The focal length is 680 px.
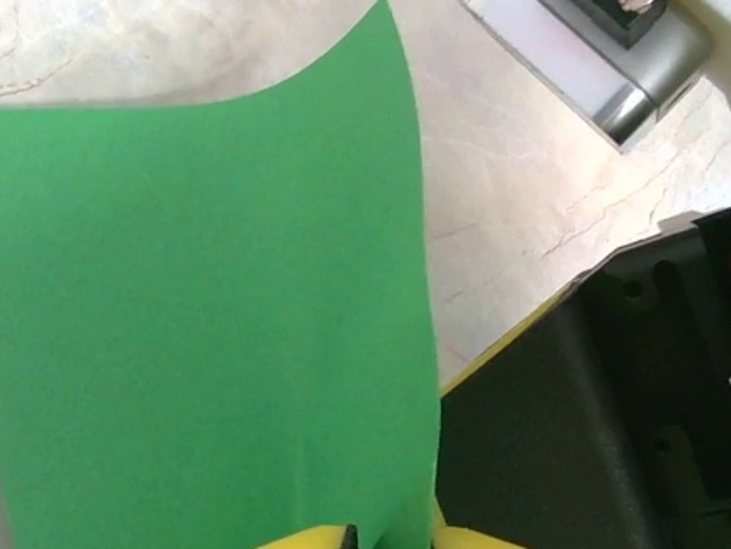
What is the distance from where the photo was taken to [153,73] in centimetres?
15.0

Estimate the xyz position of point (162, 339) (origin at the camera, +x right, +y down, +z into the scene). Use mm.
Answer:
(-40, 13, 136)

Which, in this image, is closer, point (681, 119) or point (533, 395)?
point (533, 395)

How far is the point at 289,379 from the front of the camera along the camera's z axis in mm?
147

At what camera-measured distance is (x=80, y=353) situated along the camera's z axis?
0.126m

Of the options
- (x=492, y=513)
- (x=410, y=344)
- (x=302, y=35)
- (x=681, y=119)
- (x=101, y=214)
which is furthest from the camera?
(x=681, y=119)

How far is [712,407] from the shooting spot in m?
0.102

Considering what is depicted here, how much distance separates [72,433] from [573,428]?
0.286ft

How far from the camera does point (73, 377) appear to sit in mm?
124

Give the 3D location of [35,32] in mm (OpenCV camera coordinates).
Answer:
(-64, -47, 135)

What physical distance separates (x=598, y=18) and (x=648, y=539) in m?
0.083

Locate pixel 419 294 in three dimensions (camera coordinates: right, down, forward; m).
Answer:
(0.007, 0.003, 0.092)

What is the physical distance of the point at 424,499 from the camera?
8.4 cm

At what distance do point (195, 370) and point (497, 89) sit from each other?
0.147m

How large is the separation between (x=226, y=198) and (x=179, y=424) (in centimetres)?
4.9

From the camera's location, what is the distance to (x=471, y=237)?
8.09 inches

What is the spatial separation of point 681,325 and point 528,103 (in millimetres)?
156

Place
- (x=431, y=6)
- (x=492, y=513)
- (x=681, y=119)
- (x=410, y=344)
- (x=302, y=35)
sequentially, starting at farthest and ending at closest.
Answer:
(x=681, y=119)
(x=431, y=6)
(x=302, y=35)
(x=492, y=513)
(x=410, y=344)

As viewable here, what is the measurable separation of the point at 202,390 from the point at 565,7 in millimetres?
98

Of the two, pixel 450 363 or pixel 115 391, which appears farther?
pixel 450 363

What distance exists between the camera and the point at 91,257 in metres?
0.132

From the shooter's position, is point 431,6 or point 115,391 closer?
point 115,391

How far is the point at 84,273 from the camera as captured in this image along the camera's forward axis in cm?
13.0
